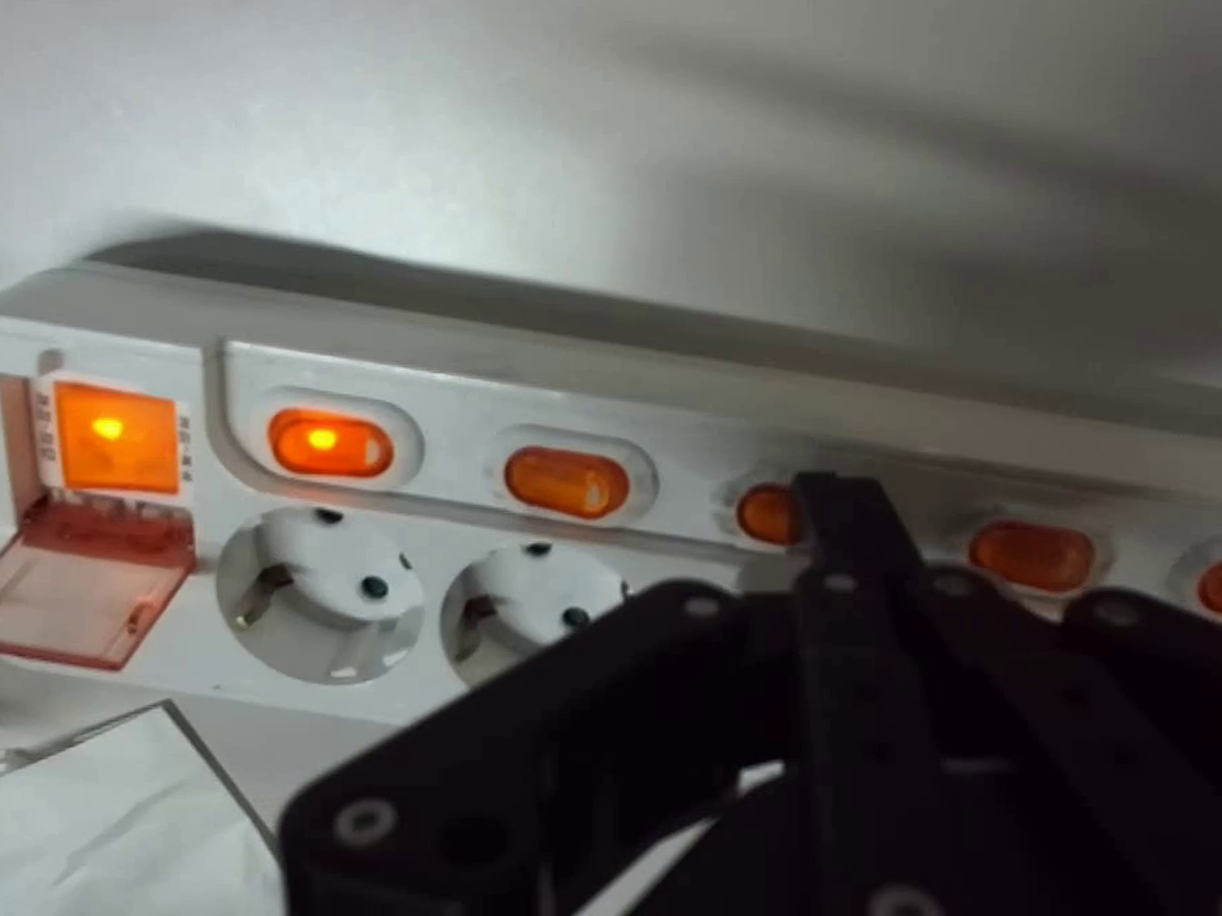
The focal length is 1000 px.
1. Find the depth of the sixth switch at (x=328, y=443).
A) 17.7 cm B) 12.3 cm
A)
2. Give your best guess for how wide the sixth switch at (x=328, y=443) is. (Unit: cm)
1.3 cm
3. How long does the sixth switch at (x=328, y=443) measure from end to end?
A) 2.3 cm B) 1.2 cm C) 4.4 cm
A)
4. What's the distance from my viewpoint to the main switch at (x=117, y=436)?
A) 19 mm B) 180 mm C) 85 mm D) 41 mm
B)
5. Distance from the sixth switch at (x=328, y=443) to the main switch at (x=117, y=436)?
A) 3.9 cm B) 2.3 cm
A)
